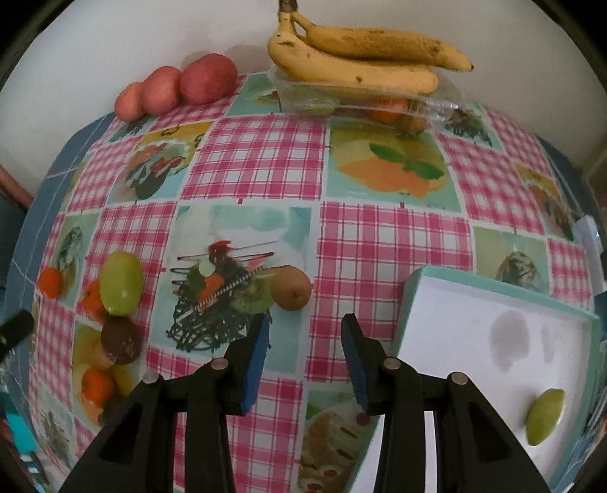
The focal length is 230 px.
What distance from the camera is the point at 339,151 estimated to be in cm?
18.4

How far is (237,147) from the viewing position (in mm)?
195

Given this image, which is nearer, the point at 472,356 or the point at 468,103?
the point at 472,356

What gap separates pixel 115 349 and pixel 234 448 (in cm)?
10.8

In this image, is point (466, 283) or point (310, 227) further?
point (310, 227)

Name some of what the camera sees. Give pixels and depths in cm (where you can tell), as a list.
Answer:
- kiwi (291, 287): 13.5 cm
- white tray (417, 303)

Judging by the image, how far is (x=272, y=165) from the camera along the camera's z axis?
0.594ft

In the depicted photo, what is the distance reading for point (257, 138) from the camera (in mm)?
197

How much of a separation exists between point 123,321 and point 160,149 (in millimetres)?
191

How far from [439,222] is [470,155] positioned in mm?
118

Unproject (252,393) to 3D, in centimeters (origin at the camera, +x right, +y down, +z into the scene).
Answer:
(-1.7, 4.6, 7.0)

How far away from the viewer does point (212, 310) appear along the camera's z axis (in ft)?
0.491

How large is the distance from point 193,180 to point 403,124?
8.18 inches

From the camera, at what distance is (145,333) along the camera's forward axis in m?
0.145

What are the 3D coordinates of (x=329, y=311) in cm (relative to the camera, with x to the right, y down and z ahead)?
(1.7, 3.2, 14.5)

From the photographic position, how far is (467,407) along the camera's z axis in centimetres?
4.8

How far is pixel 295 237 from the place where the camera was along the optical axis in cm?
16.1

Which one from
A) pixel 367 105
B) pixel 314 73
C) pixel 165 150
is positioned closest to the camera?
pixel 314 73
